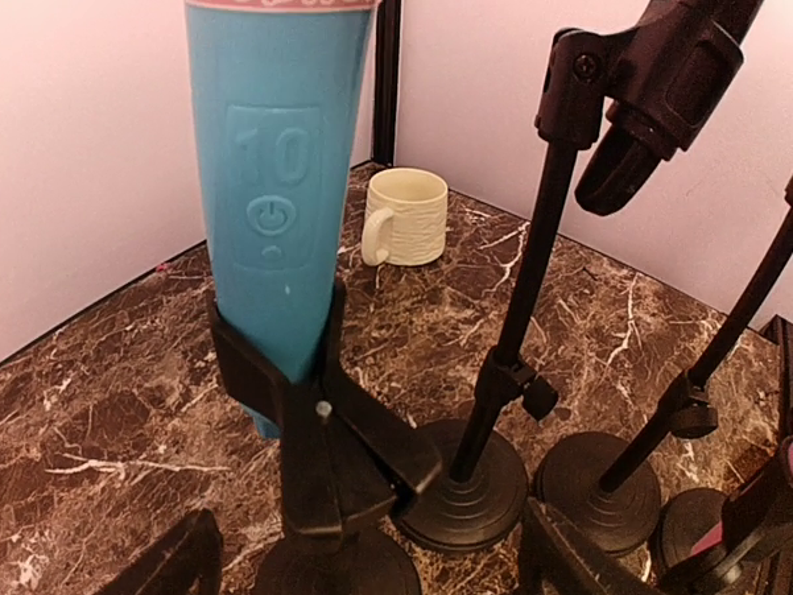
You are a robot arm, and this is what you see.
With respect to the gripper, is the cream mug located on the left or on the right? right
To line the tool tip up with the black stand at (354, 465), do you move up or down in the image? up
